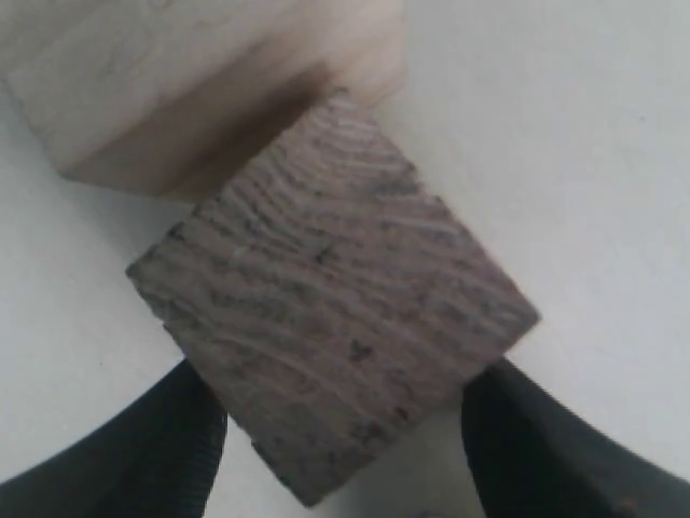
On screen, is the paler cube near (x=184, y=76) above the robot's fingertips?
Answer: yes
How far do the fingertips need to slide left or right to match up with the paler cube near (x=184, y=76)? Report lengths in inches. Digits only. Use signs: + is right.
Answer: -0.9
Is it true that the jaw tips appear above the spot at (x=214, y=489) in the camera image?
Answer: yes
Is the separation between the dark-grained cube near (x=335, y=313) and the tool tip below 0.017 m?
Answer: no
